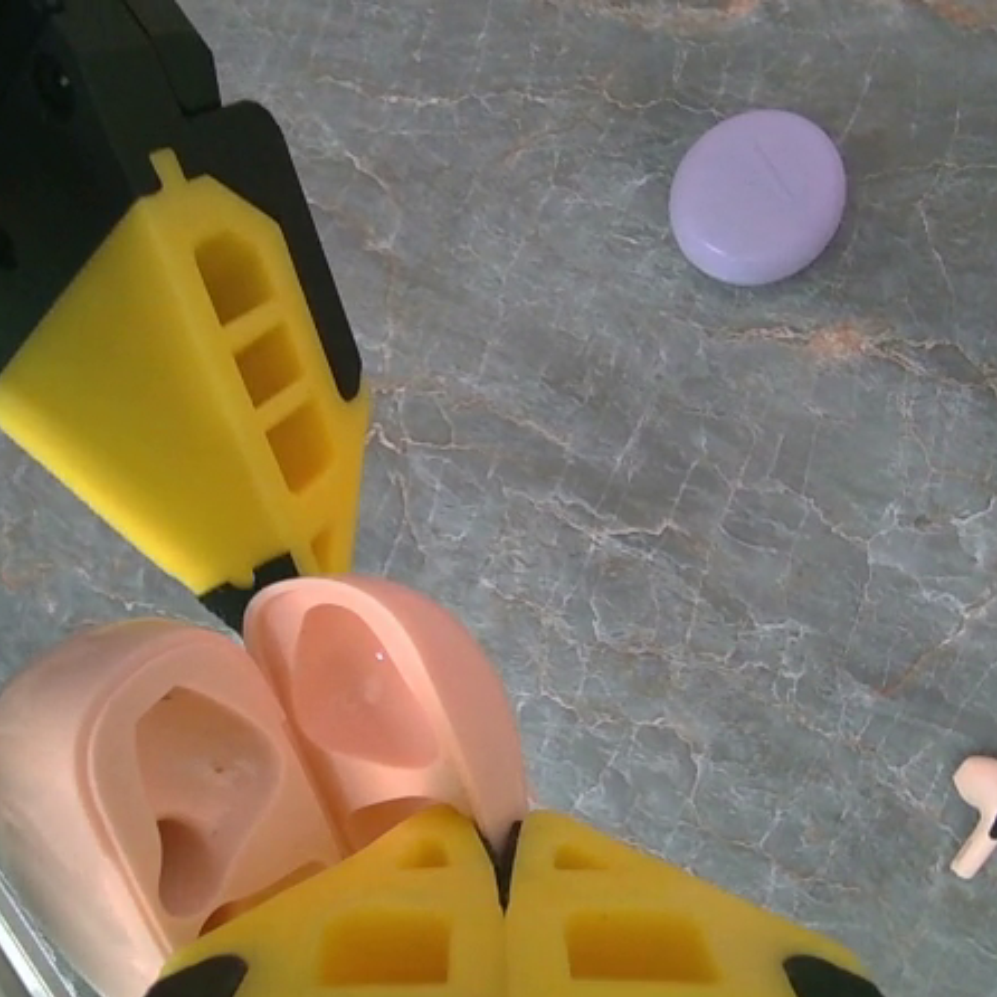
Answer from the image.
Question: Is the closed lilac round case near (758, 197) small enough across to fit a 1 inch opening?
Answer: no

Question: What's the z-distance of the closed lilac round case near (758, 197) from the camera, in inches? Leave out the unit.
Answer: 9.6

